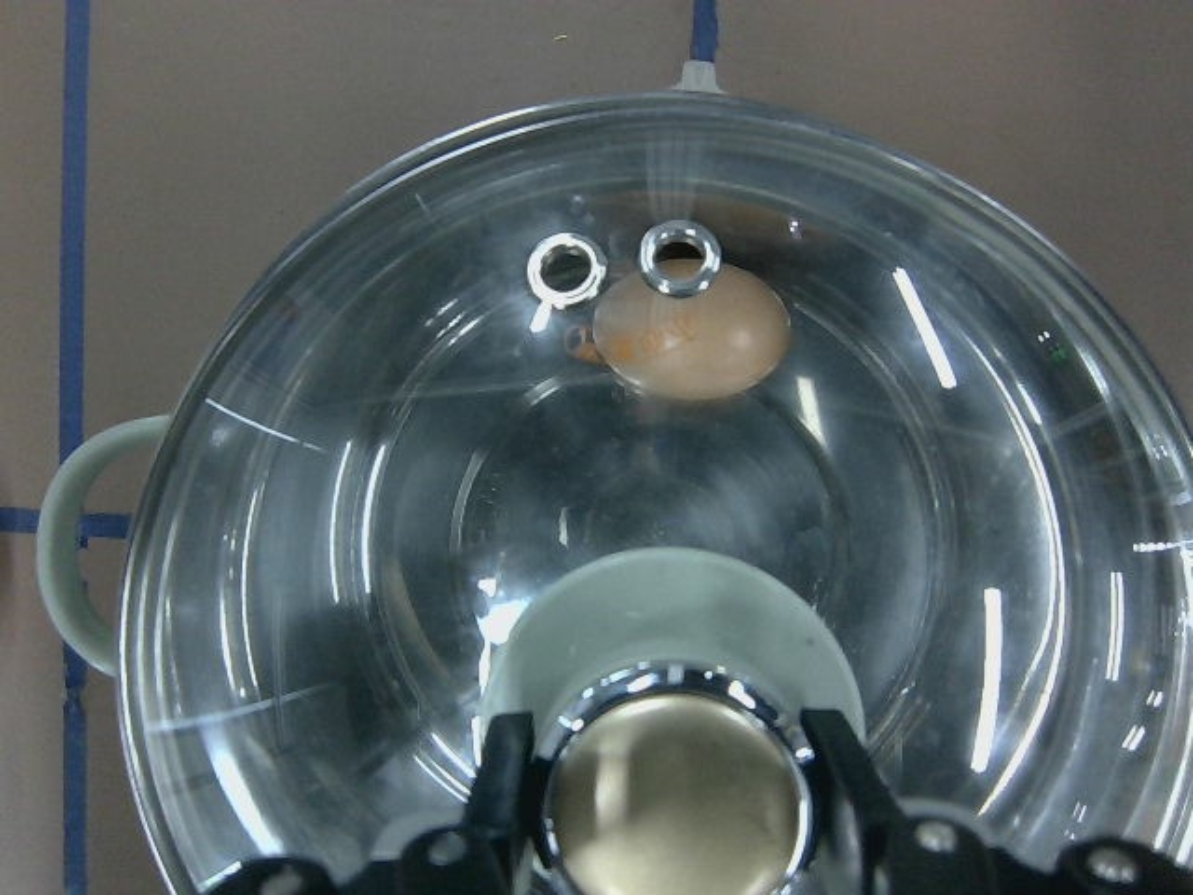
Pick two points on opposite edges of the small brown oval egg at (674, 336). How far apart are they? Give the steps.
Physical size: about 5.7 cm
Endpoints: (596, 344), (789, 325)
Size in the image = sqrt((789 - 596)^2 + (344 - 325)^2) = 194 px
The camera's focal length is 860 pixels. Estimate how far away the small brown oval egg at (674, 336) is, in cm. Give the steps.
Depth = focal length * physical size / size in the image = 860 * 5.7 / 194 = 25.3 cm
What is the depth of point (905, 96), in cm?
31.5
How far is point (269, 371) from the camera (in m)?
0.200
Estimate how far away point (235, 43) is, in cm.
32.9
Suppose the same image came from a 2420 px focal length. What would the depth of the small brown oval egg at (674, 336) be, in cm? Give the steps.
Depth = focal length * physical size / size in the image = 2420 * 5.7 / 194 = 71.1 cm
